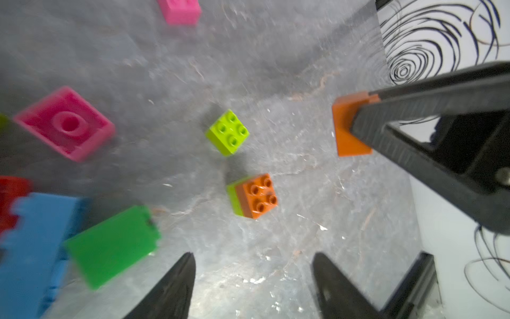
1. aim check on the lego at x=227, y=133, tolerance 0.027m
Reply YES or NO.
NO
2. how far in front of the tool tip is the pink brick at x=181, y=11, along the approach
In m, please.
0.150m
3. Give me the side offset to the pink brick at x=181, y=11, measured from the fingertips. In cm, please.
left by 6.9cm
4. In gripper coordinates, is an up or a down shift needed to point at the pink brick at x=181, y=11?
up
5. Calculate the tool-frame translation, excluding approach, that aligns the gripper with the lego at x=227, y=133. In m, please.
left by 0.026m and up by 0.030m
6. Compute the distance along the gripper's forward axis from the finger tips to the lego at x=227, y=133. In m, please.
0.107m
